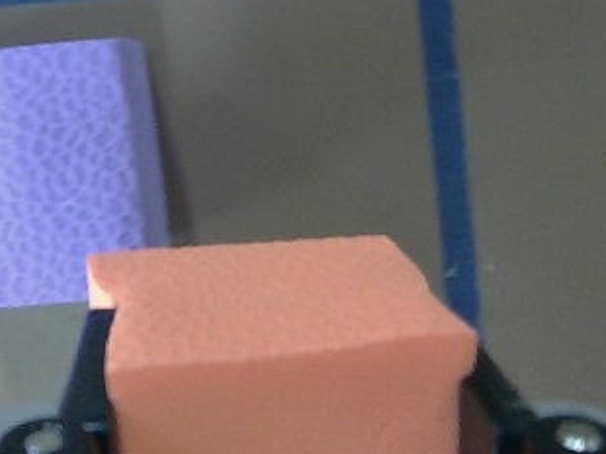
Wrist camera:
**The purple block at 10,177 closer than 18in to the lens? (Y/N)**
Y.

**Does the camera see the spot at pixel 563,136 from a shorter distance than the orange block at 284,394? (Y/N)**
N.

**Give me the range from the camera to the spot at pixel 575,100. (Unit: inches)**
10.4in.

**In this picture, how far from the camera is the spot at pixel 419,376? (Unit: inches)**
5.1in.

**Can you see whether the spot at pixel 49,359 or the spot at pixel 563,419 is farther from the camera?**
The spot at pixel 49,359.

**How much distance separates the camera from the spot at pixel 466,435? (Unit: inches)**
5.1in.

